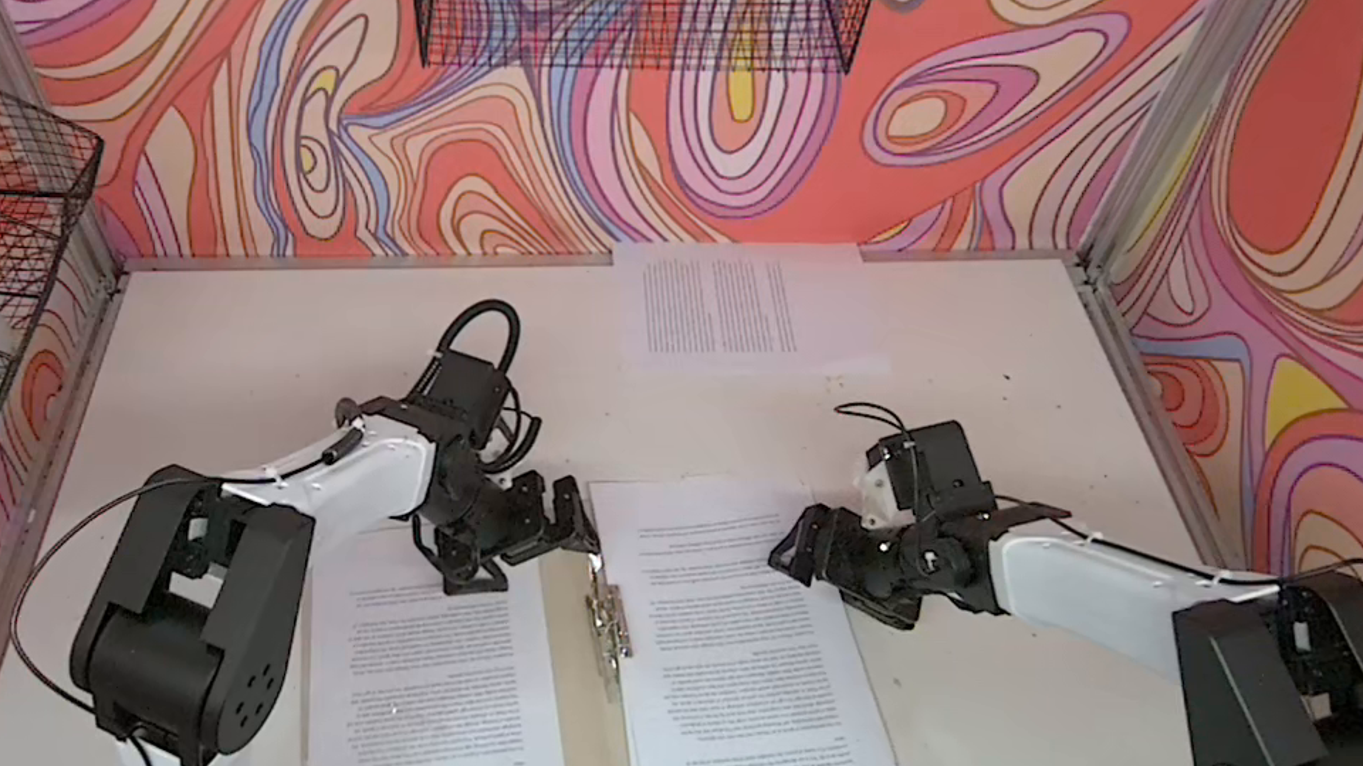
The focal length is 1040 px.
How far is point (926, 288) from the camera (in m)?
1.247
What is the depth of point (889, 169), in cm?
118.8
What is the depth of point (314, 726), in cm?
88.1
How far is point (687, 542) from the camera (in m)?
0.988
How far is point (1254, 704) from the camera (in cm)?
47.2
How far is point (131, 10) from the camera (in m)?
1.020
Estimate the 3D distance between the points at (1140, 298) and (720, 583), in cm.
65.3
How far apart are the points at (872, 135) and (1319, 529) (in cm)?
57.3
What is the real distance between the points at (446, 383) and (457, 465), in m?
0.092
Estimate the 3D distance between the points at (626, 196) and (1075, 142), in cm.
50.8
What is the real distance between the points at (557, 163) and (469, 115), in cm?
12.1
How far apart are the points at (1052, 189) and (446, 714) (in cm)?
90.8
